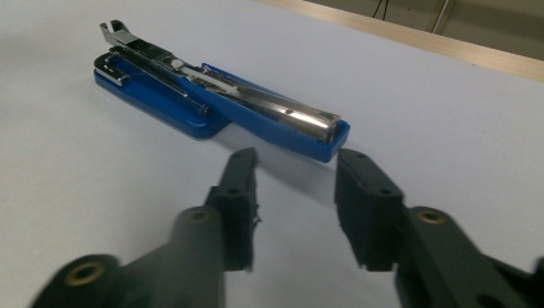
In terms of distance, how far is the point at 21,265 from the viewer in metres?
0.129

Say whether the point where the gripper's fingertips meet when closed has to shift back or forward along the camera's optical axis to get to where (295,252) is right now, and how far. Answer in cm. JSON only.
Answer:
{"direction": "forward", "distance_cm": 2.2}

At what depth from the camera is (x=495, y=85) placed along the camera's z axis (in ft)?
0.769

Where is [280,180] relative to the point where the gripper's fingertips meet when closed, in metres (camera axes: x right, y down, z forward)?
(-0.004, 0.009, 0.052)

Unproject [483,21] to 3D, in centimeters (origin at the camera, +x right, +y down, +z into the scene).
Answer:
(84.6, -52.9, 110.6)

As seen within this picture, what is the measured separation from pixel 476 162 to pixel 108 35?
0.279 m

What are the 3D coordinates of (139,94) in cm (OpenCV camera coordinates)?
(-9.8, -4.4, 20.6)

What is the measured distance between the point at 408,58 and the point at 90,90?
284 millimetres

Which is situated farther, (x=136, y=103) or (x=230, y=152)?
(x=136, y=103)

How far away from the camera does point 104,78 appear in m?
0.220

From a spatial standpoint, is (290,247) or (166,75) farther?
(166,75)

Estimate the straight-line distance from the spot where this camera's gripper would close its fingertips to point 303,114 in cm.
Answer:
4.3

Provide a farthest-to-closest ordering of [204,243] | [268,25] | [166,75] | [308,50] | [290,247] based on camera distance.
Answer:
[268,25], [308,50], [166,75], [290,247], [204,243]

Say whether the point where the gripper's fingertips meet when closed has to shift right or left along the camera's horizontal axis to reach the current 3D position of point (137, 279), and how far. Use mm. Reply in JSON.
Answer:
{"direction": "left", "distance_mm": 38}

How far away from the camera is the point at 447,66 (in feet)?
0.842

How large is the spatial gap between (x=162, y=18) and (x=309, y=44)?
17.9cm

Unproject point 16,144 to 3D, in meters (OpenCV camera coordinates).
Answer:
(-0.169, -0.006, 0.183)

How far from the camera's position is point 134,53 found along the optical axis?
0.209m

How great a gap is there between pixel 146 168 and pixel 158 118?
47 millimetres

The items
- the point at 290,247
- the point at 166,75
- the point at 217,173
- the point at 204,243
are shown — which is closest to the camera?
the point at 204,243

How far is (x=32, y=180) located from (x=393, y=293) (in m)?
0.204

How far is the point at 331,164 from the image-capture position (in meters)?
0.173

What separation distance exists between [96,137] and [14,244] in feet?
0.248

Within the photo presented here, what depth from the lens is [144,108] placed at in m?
0.204

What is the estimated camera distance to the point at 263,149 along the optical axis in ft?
0.595

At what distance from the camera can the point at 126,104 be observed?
0.213 meters

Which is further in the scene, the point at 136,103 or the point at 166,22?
the point at 166,22
